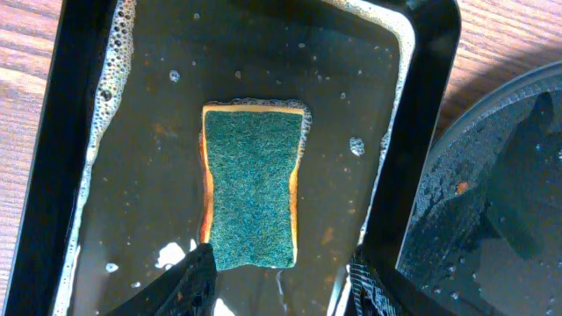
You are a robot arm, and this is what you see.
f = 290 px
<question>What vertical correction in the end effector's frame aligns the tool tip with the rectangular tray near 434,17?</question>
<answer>In the end effector's frame, the vertical correction needed to align with the rectangular tray near 434,17 is 7.4 cm up.</answer>
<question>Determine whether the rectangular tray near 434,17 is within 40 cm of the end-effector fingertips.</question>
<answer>Yes</answer>
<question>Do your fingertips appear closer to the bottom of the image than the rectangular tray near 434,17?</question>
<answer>Yes.</answer>
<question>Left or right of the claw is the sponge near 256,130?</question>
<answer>The sponge near 256,130 lies to the gripper's left.</answer>
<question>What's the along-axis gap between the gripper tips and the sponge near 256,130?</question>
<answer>The approach depth from the fingertips to the sponge near 256,130 is about 6.8 cm.</answer>
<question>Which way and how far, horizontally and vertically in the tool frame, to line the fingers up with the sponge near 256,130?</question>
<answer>In the tool frame, pointing the fingers straight at the sponge near 256,130 calls for a shift of 1.3 cm left and 2.1 cm up.</answer>
